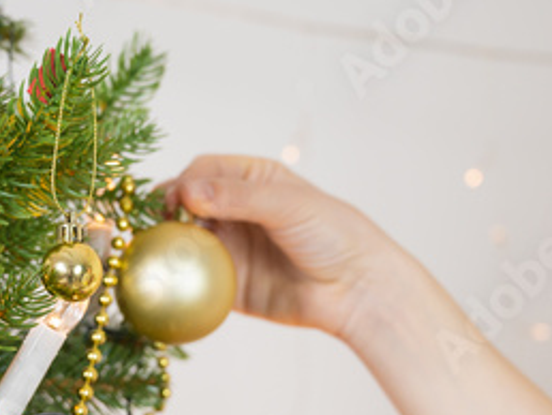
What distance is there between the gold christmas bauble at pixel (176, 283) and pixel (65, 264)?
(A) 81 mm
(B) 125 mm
B

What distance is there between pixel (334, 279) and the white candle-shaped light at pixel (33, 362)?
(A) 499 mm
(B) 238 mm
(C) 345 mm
C

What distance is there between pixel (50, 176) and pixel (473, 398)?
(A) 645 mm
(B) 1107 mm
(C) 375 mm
C

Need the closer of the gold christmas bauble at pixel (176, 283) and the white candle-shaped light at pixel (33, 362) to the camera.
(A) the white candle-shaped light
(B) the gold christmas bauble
A

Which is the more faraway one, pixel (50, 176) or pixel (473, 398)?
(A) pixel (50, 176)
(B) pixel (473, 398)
B

